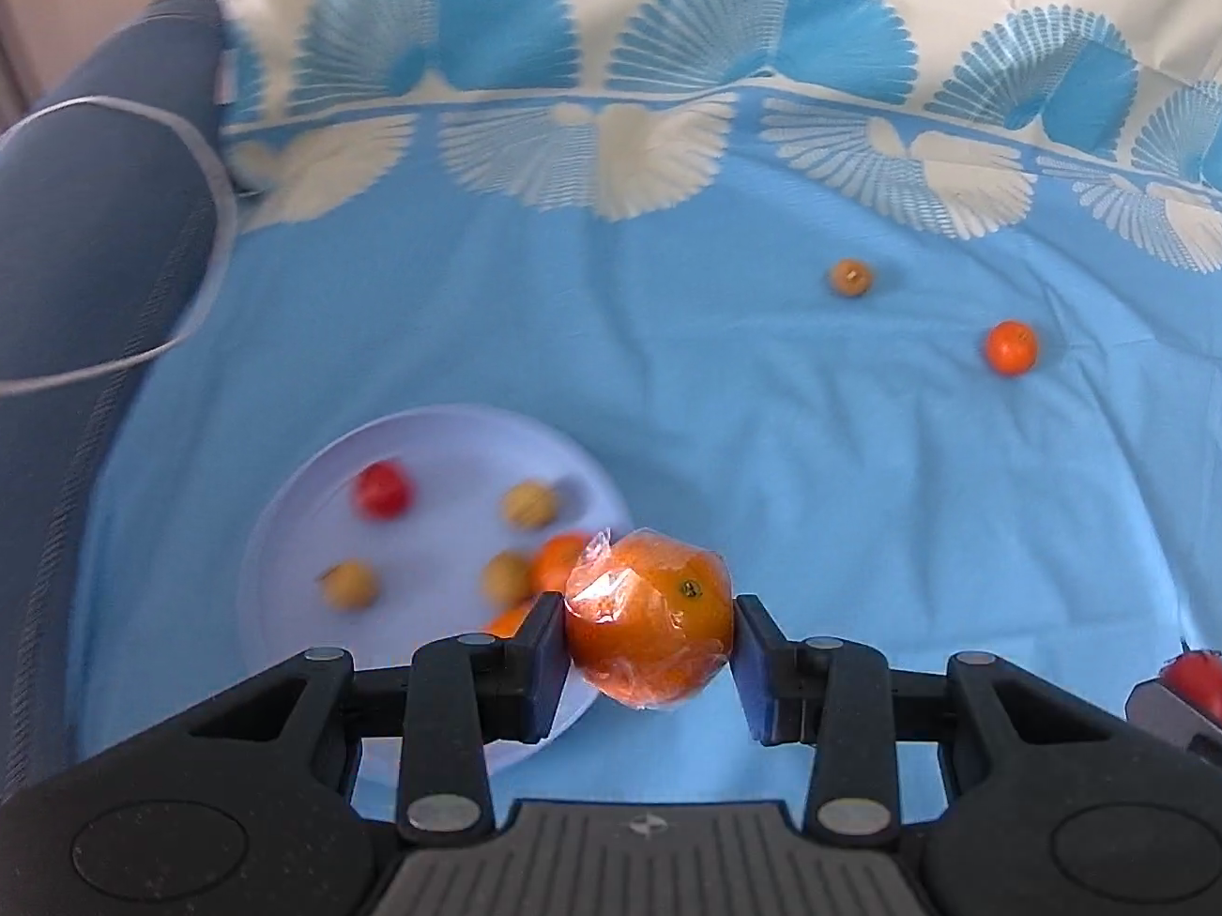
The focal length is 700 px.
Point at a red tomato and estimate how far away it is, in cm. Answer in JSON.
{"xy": [383, 489], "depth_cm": 33.9}
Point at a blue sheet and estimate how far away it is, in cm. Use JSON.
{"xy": [1207, 468], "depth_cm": 39.5}
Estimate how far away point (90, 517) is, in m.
0.322
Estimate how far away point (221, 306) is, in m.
0.426
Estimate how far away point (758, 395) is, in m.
0.412
